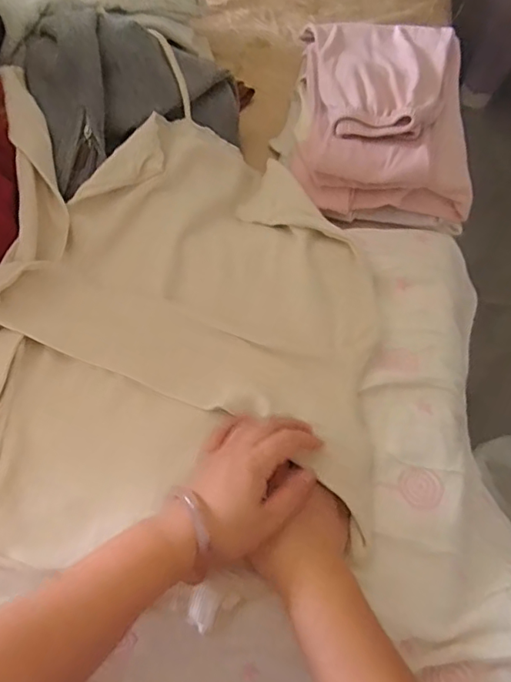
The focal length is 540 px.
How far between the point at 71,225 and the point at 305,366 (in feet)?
1.01

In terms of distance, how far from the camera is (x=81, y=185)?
2.004 feet

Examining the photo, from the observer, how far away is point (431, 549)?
0.43 meters

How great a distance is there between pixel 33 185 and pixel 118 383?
247 millimetres

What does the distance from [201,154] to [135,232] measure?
127 mm

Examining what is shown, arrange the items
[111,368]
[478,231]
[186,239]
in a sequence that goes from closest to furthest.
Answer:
1. [111,368]
2. [186,239]
3. [478,231]

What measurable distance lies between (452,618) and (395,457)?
0.429ft

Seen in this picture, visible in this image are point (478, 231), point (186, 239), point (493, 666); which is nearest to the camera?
point (493, 666)

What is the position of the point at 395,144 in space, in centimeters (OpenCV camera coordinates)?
(16.5, -23.2, 63.3)

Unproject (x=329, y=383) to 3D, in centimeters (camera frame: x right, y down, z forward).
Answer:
(7.1, 4.1, 51.2)

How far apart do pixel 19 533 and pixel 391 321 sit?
1.294 feet

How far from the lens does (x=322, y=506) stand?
42.8cm

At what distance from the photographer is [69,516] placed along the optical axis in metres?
0.44

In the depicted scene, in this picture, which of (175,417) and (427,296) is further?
(427,296)

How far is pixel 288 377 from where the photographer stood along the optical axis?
50.9cm

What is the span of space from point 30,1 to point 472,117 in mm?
1172

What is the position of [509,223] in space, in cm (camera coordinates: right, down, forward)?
(59.3, -27.4, 125.3)

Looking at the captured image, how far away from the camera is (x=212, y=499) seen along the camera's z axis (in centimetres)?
39.1

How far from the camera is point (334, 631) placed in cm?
35.8

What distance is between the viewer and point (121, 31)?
2.073 feet

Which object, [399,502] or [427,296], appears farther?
[427,296]

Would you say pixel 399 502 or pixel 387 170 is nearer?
pixel 399 502

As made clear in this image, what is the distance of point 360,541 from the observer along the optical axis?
1.402 feet
